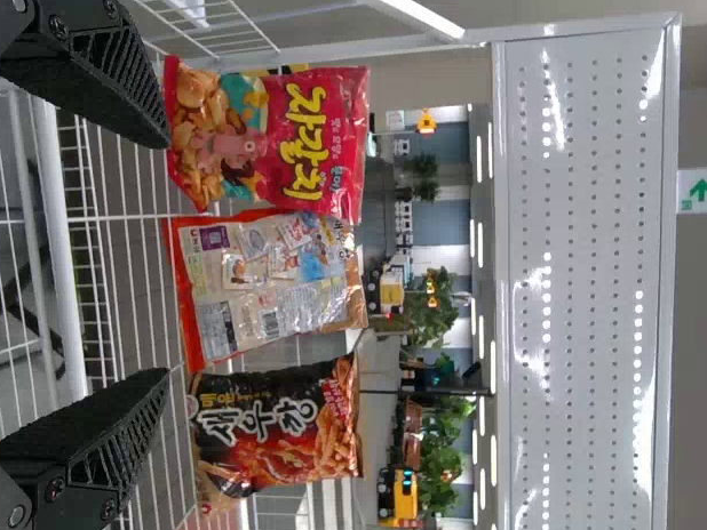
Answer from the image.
Query: Which one is deeper in the image, the point at [430, 63] or the point at [203, 407]?
Result: point at [430, 63]
Query: Let me know the depth of the point at [398, 286]. I need it in mm.
Result: 7942
Query: In this image, is the point at [630, 459] over 730 millimetres away from the camera?
Result: no
Query: If I'm looking through this camera, how far away is the point at [228, 376] (mm)?
Result: 520
Query: Determine whether the point at [620, 95] is positioned at a distance of less than 200 millimetres from the camera.
Result: no
